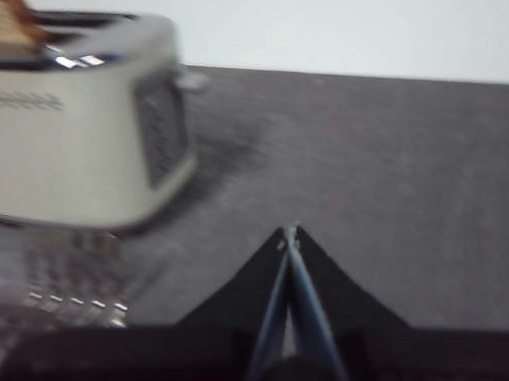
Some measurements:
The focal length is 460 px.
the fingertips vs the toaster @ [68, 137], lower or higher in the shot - lower
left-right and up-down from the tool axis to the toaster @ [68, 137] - 176 millimetres to the left / 51 millimetres down
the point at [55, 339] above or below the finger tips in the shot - below
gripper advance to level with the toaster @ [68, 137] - 242 millimetres
